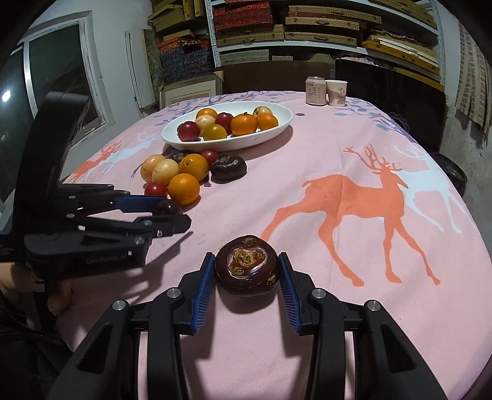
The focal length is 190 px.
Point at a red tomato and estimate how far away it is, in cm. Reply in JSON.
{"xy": [152, 189], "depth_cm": 20.0}
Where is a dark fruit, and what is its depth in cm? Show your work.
Position in the image: (246, 264)
Edge pixels: (215, 273), (277, 259)
Span in pixels = sqrt((277 - 215)^2 + (273 - 259)^2) = 64 px
Physical span: about 3.8 cm
Depth = focal length * physical span / span in pixels = 190 * 3.8 / 64 = 11.3 cm
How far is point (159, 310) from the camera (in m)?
0.063
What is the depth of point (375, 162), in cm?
23.4
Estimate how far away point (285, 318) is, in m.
0.109
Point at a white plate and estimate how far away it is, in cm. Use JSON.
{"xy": [280, 111], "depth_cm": 35.6}
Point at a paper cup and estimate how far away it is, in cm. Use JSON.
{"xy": [335, 88], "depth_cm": 43.3}
